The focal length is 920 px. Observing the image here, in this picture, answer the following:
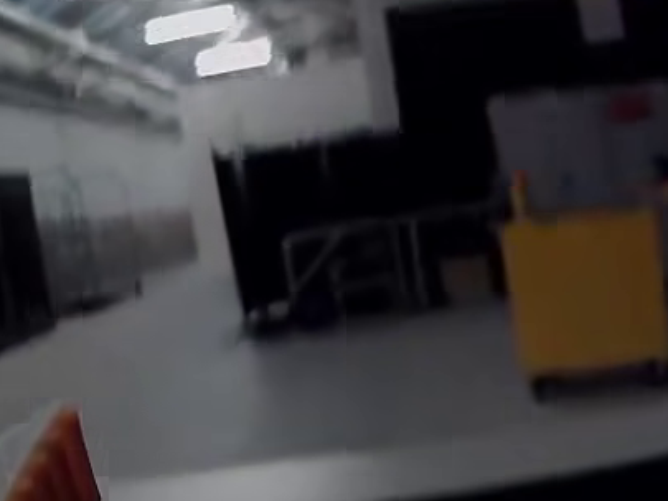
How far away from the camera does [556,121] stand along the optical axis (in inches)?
217.69

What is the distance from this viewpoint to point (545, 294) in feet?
12.407

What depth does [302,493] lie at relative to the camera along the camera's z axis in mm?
1029

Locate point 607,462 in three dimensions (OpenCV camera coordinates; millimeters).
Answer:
(299, 234, 949)

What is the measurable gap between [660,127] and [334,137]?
2425mm

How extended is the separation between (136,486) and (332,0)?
607.0 cm

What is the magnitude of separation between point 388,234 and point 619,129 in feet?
6.244

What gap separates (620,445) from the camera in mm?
998

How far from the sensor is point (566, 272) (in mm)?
3757

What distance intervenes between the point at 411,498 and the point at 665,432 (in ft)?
1.058

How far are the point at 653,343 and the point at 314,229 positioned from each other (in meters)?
3.440

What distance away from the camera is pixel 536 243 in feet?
12.359

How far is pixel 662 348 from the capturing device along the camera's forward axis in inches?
146.00

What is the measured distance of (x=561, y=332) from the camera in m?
3.787

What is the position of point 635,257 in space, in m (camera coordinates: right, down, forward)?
(1.270, 0.027, 3.698)

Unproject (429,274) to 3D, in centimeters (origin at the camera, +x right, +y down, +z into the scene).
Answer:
(68.2, 17.0, 649.2)

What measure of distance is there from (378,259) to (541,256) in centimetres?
290.6

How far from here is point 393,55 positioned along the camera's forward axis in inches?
251.65
